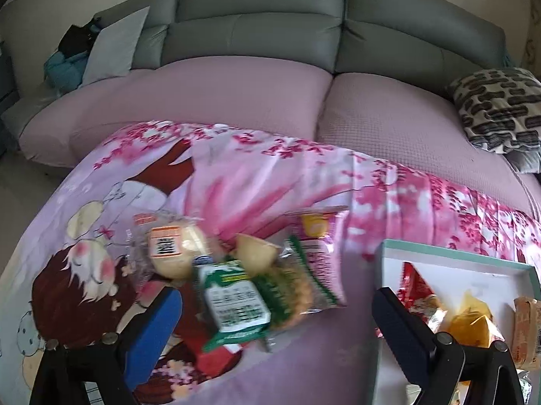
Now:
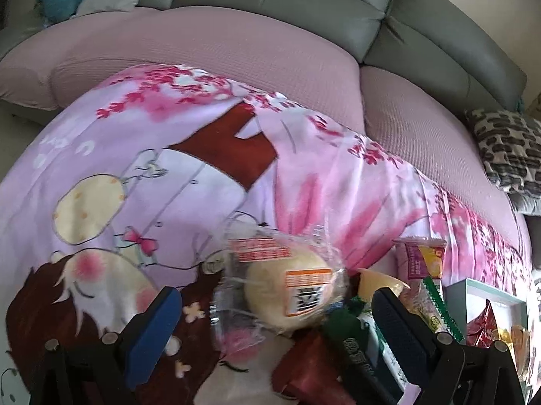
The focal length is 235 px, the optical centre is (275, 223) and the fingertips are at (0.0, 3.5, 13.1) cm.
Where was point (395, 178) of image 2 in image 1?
[314, 163]
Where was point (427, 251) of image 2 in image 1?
[311, 216]
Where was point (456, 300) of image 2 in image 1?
[376, 265]
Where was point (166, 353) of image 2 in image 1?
[109, 294]
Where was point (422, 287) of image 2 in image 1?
[287, 245]
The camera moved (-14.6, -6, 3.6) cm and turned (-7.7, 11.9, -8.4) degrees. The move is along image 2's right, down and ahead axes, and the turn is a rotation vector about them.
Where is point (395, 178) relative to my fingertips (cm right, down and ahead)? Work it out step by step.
Same point in image 1: (314, 163)
Lens distortion: too large to triangulate
Depth ≈ 26.3 cm
Right of the camera ≈ 15.1 cm
Down from the camera ≈ -5.7 cm
From the fingertips = (right, down, depth) - fingertips = (15.1, -5.7, 26.3) - (0.0, 3.5, 13.1) = (15.1, -9.2, 13.2) cm
Between the fingers? no
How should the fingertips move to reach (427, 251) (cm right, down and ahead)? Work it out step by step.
Same point in image 1: (311, 216)
Lens distortion: too large to triangulate
Depth ≈ 18.0 cm
Right of the camera ≈ 13.9 cm
Down from the camera ≈ 2.5 cm
From the fingertips = (right, down, depth) - fingertips = (13.9, 2.5, 18.0) - (0.0, 3.5, 13.1) = (13.9, -1.0, 4.9) cm
Between the fingers? no
